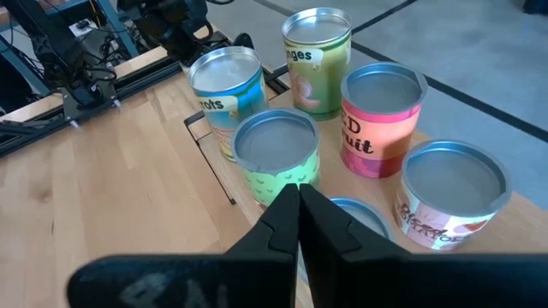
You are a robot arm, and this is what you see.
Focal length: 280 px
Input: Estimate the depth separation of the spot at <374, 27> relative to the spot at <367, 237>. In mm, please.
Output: 2200 mm
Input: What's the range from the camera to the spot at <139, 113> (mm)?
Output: 652 mm
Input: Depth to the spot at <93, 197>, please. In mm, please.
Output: 508 mm
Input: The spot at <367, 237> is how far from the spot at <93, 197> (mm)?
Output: 568 mm
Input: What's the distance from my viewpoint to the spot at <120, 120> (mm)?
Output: 647 mm
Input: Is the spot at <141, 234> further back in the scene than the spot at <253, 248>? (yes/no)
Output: yes
